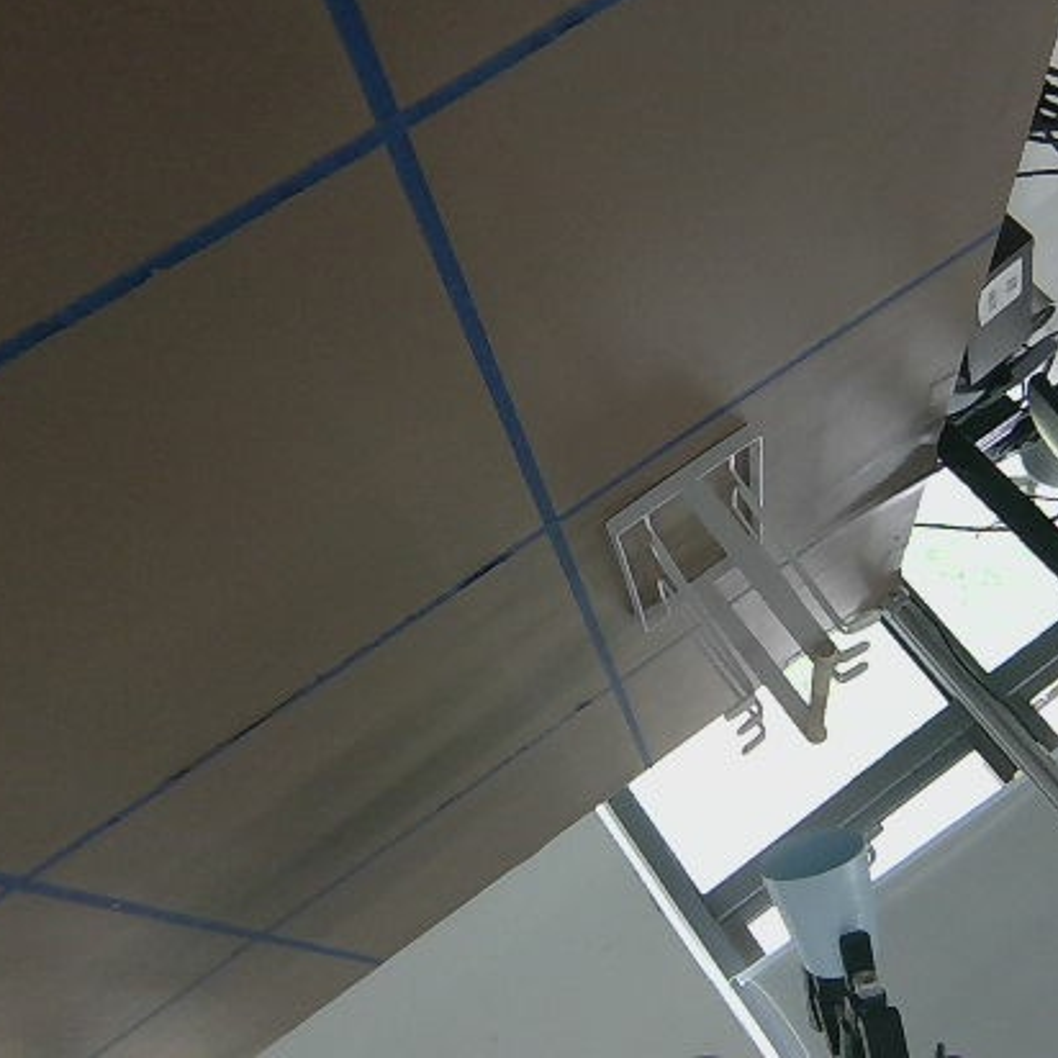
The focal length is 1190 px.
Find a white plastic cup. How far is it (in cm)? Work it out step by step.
Pixel: (817, 871)
Edge pixels: (777, 907), (872, 899)
Span in pixels = √((872 − 777)² + (907 − 899)²) = 95 px
Actual span ≈ 7.0 cm
Distance = focal length × actual span ÷ span in pixels = 1190 × 7.0 ÷ 95 = 87.7 cm
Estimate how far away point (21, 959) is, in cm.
81.7
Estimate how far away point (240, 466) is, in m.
0.554
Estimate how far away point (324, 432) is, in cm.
57.4
